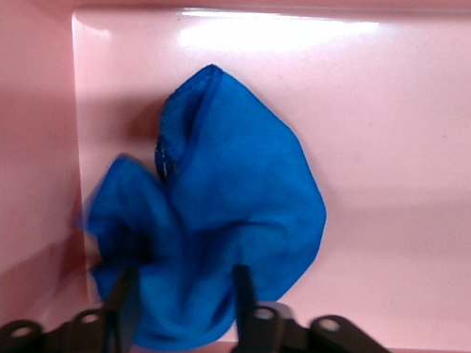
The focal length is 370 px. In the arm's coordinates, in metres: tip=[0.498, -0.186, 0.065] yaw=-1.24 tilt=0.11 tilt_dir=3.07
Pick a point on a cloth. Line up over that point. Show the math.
Cloth: at (233, 198)
Spot straight below the gripper: (192, 245)
Offset right in the image ≈ 0.023 m
Offset up in the image ≈ 0.024 m
Image right, in the arm's axes = (cos(yaw), sin(yaw)) = (cos(-1.24), sin(-1.24)) = (0.325, -0.946)
Image up, in the arm's axes = (-sin(yaw), cos(yaw)) = (0.946, 0.325)
Move = offset right × image right + offset up × image up = 0.023 × (0.325, -0.946) + 0.024 × (0.946, 0.325) = (0.030, -0.014) m
New position = tip + move = (0.498, -0.186) + (0.030, -0.014) = (0.528, -0.200) m
Distance to move = √(0.030² + (-0.014)²) = 0.033 m
Lined up to begin with (within 0.02 m)? 0.033 ≥ 0.02, so no
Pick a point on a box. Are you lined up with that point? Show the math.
Box: at (59, 32)
Spot straight below the gripper: (192, 245)
Offset right in the image ≈ -0.069 m
Offset up in the image ≈ 0.114 m
Image right, in the arm's axes = (cos(yaw), sin(yaw)) = (cos(-1.24), sin(-1.24)) = (0.325, -0.946)
Image up, in the arm's axes = (-sin(yaw), cos(yaw)) = (0.946, 0.325)
Move = offset right × image right + offset up × image up = -0.069 × (0.325, -0.946) + 0.114 × (0.946, 0.325) = (0.085, 0.102) m
New position = tip + move = (0.498, -0.186) + (0.085, 0.102) = (0.583, -0.084) m
Distance to move = √(0.085² + 0.102²) = 0.133 m
Lined up (within 0.02 m)? 0.133 ≥ 0.02, so no
